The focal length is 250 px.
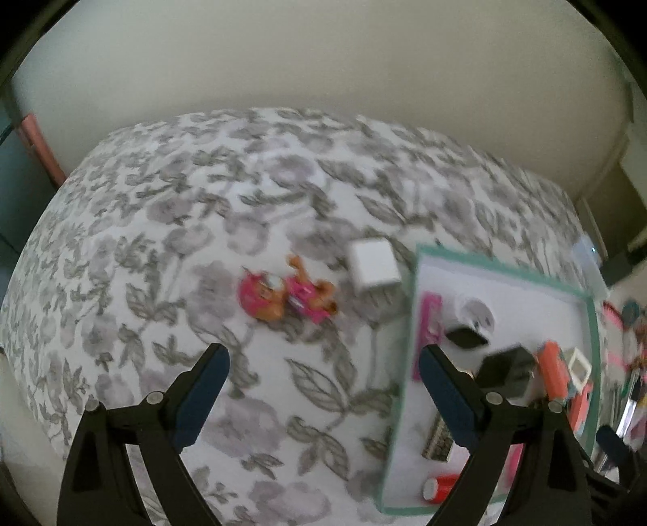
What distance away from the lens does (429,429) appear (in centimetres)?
17.0

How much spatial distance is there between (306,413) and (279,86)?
1.767ft

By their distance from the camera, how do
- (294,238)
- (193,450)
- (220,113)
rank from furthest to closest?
(220,113)
(294,238)
(193,450)

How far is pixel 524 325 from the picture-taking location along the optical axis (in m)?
0.206

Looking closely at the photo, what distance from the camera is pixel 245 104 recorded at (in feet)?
1.393

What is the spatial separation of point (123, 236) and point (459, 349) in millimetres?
433

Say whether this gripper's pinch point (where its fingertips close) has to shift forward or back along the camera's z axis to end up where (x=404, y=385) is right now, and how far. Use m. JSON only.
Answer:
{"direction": "forward", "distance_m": 0.035}

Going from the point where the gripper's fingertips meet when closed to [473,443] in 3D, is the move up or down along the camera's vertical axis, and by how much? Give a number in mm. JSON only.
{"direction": "down", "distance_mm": 18}

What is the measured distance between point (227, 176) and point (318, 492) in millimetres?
376

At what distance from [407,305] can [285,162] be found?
23.8 cm

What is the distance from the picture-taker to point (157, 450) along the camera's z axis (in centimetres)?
4.4

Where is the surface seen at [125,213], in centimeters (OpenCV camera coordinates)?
(-30.8, -10.1, 28.8)

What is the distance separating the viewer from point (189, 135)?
37.6 centimetres

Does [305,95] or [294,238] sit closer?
[294,238]

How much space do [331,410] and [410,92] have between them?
502mm

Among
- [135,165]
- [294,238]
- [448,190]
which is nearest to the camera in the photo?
[294,238]

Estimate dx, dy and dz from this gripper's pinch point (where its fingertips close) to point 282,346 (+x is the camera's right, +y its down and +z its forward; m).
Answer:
(-0.034, 0.024, 0.078)

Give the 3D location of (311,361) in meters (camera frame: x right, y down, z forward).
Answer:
(-0.009, 0.070, 0.203)

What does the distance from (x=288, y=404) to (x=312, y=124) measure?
0.408 metres

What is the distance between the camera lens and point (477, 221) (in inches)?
10.58

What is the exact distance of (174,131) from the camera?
0.394 metres

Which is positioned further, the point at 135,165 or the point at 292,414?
the point at 135,165

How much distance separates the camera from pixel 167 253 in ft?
0.825

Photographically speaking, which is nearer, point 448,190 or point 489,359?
point 489,359

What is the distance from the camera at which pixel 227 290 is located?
0.232 metres

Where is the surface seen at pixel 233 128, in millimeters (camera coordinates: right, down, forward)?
(-161, -272, 371)

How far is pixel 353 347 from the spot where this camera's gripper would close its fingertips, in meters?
0.085
